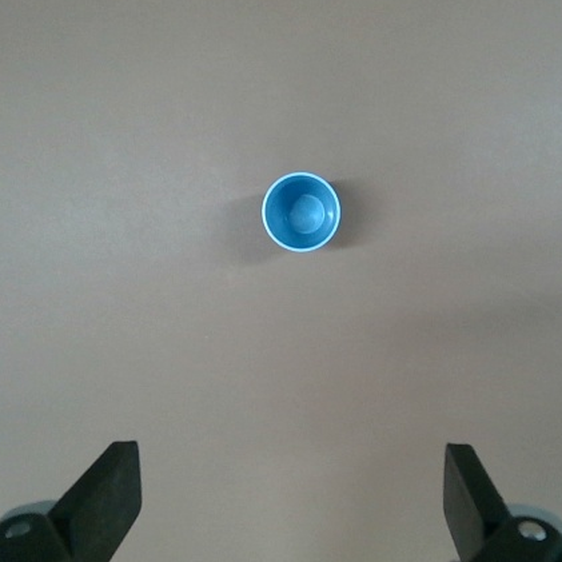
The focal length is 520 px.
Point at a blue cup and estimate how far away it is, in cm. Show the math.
Location: (301, 210)
Endpoints: (301, 172), (301, 251)
Apparent size = 251 - 172 = 79 px
Real size ~ 8.3 cm
Depth = focal length * real size / apparent size = 520 * 8.3 / 79 = 54.6 cm
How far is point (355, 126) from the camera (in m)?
0.610
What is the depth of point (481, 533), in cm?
11.6
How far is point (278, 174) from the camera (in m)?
0.615
